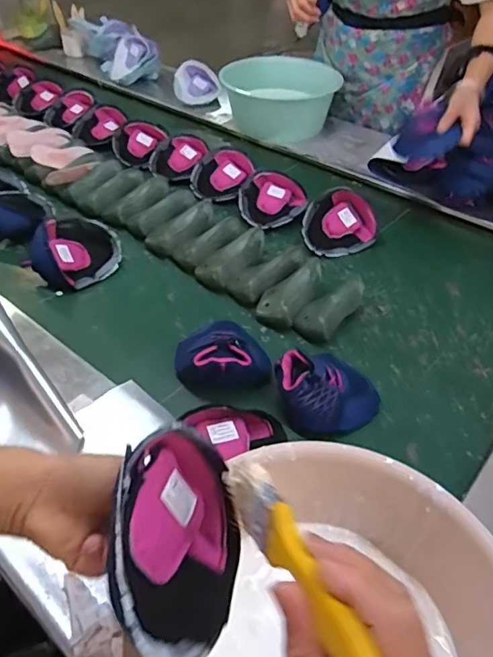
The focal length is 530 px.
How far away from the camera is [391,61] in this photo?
1.320m

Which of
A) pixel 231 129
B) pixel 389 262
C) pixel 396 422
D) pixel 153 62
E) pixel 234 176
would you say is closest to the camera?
pixel 396 422

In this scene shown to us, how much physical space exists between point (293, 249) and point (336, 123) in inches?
27.67

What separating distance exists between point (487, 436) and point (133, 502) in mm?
563

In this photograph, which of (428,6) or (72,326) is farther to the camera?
(428,6)

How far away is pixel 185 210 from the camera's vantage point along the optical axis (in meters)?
1.051

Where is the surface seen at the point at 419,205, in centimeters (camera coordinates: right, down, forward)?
(38.7, -27.5, 118.3)

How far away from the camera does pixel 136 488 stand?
32.9cm

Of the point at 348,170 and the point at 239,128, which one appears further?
the point at 239,128

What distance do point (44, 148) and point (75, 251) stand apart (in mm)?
421

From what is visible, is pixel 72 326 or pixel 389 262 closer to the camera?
pixel 72 326

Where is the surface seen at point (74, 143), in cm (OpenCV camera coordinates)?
(-41.9, -45.2, 128.1)

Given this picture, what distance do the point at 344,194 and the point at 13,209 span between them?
2.201 feet

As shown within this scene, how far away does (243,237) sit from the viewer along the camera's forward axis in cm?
98.3

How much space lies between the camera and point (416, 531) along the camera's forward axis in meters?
0.506

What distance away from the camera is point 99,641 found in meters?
0.463

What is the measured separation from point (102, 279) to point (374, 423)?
53.6 centimetres

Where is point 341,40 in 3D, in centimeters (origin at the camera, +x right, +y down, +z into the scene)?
(24.6, -74.8, 137.0)

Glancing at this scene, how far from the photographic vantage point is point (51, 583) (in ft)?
1.714

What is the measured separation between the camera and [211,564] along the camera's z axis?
37.8cm

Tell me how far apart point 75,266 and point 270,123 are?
0.759 metres

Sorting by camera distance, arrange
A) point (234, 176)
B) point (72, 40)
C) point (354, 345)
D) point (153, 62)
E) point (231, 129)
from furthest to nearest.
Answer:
point (72, 40) > point (153, 62) > point (231, 129) > point (234, 176) > point (354, 345)

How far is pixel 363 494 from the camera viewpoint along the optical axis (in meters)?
0.520
